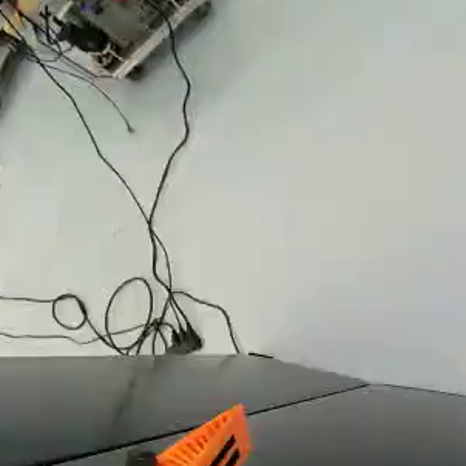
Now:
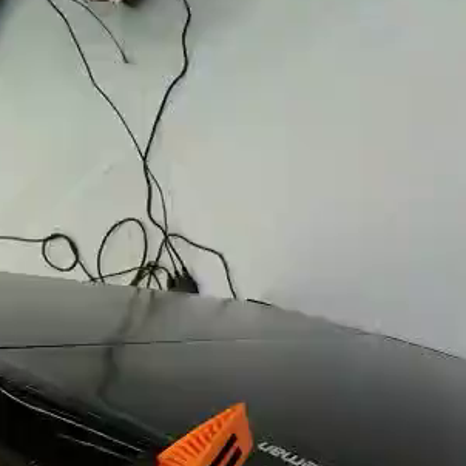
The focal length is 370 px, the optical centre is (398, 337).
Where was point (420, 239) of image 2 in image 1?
[414, 289]
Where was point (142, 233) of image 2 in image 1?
[148, 291]
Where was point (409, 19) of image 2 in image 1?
[394, 84]
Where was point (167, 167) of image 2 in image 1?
[171, 228]
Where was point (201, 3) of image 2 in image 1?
[200, 76]
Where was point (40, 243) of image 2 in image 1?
[51, 303]
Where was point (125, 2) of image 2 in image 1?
[129, 76]
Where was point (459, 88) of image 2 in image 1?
[443, 146]
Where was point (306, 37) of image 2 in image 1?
[298, 105]
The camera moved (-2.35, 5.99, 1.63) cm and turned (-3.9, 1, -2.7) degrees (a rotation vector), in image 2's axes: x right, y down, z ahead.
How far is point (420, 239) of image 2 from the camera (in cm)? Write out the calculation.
Same point in image 1: (414, 289)
Lens distortion: small
Without the rotation = (414, 289) rotated by (3.9, -1, 2.7) degrees = (411, 264)
Parallax in y = 264 - 239 = 25 px
Pixels from centre = 264 - 337 = -73 px
Depth = (focal length * move down - pixels from centre * move ahead) / parallax = (370 * 5.99 - (-73) * 1.63) / 25 = (2216.3 - (-118.99)) / 25 = 2335.29 / 25 = 93.4 cm
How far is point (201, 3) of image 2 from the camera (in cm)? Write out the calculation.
Same point in image 1: (200, 76)
Lens distortion: too large to triangulate
Depth by eye ≈ 111.5 cm
